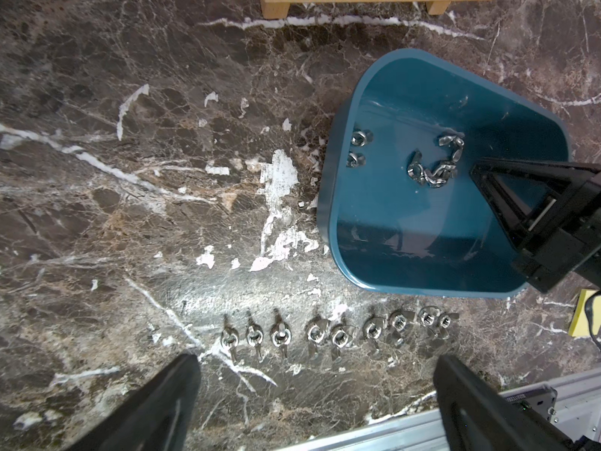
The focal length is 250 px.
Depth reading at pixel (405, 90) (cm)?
21.0 centimetres.

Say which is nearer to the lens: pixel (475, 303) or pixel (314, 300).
Pixel (314, 300).

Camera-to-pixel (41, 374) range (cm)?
20.4 centimetres.

